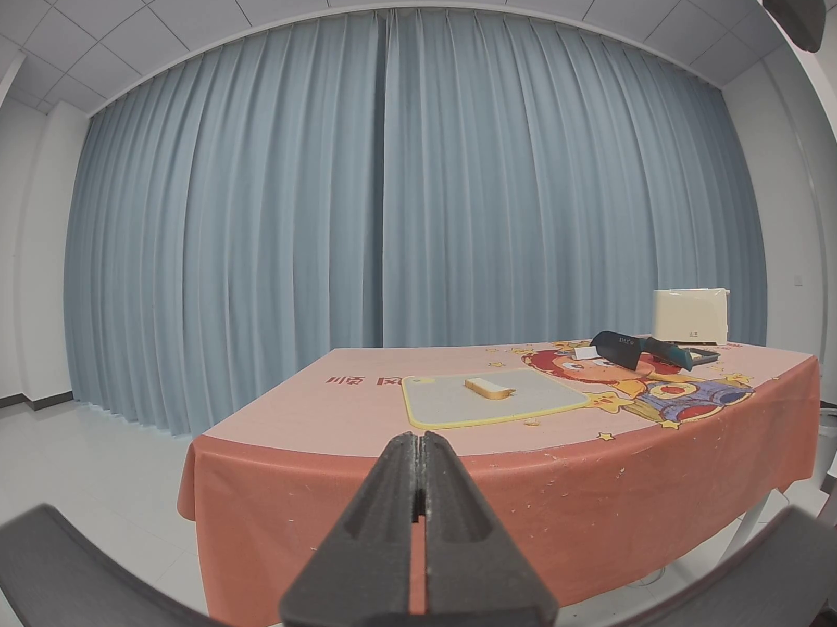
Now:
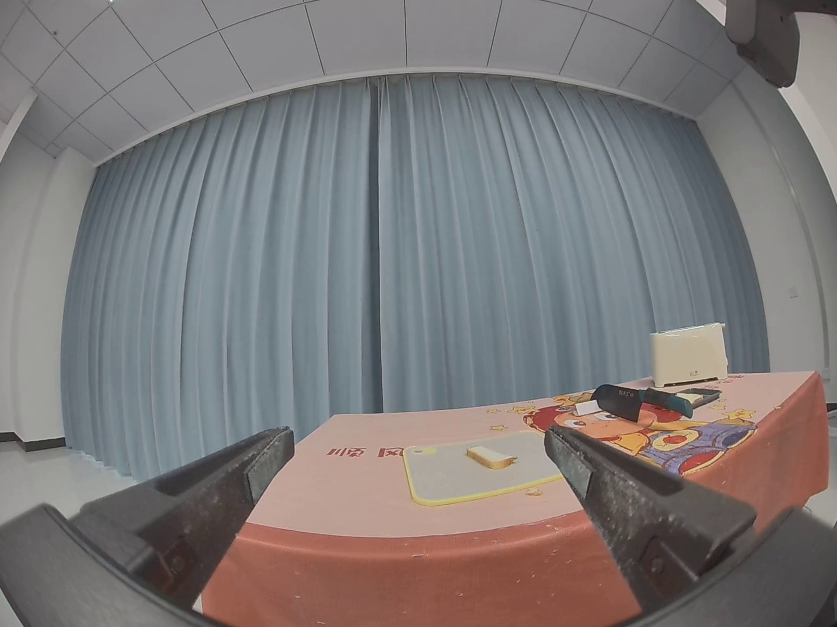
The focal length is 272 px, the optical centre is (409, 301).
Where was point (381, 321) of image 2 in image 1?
[383, 260]
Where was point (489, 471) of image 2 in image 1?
[487, 401]
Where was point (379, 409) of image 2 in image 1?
[379, 345]
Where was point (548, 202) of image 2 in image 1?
[561, 150]
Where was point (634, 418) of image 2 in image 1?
[632, 367]
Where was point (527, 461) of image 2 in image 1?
[525, 394]
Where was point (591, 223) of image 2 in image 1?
[604, 176]
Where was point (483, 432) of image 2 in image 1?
[481, 367]
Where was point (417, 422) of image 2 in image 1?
[417, 356]
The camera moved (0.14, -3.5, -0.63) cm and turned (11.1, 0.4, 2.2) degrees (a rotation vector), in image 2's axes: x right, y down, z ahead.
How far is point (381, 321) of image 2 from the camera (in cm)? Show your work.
In image 1: (383, 260)
Lens distortion: small
Without the rotation = (383, 260) rotated by (-11.1, -0.4, -2.2) degrees = (381, 314)
Shift in y = 314 − 321 = -7 px, too small to triangulate
Estimated depth ≈ 127.1 cm
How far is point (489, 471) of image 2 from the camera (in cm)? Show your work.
In image 1: (487, 401)
Lens distortion: too large to triangulate
Estimated depth ≈ 33.4 cm
